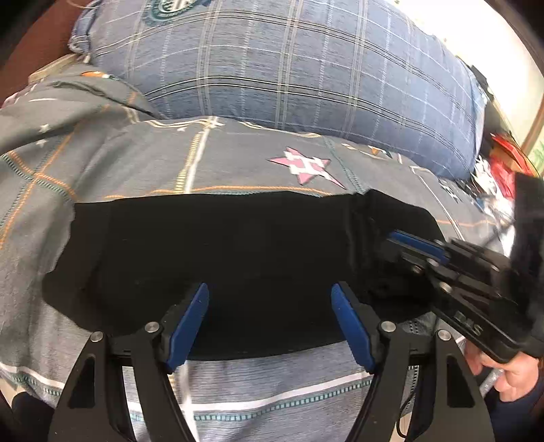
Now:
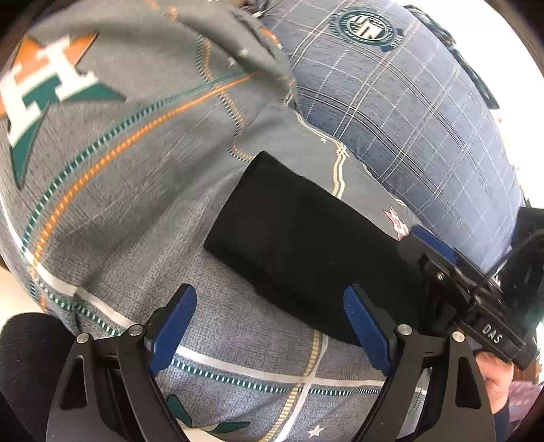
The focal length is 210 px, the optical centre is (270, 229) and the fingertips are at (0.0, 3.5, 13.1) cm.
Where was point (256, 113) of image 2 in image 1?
[87, 161]
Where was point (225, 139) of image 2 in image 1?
[57, 212]
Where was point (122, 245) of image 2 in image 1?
[30, 331]
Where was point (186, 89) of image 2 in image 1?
[13, 202]
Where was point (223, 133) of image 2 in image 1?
[50, 210]
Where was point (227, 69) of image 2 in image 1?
[41, 151]
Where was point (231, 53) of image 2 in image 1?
[36, 139]
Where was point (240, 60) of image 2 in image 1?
[48, 134]
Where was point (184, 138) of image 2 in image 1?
[20, 241]
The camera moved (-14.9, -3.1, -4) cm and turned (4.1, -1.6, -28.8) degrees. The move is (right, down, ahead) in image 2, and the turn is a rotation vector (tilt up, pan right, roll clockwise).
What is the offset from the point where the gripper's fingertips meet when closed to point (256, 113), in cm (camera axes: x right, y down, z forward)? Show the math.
Match in image 1: (87, 161)
Lens distortion: too large to triangulate
Depth by eye ≈ 24.5 cm
Right of the camera ≈ -1.8 cm
Down from the camera ≈ -15.1 cm
Offset = (right, down, depth) - fingertips = (-1.8, -15.1, 24.5) - (0.0, 3.5, 13.1) = (-1.8, -18.6, 11.4) cm
Between the fingers? no
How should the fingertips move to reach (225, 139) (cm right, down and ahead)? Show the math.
Match in image 1: (57, 212)
Lens distortion: too large to triangulate
Depth by eye ≈ 19.1 cm
Right of the camera ≈ -4.4 cm
Down from the camera ≈ -8.8 cm
Offset = (right, down, depth) - fingertips = (-4.4, -8.8, 19.1) - (0.0, 3.5, 13.1) = (-4.4, -12.3, 6.0) cm
Between the fingers? no
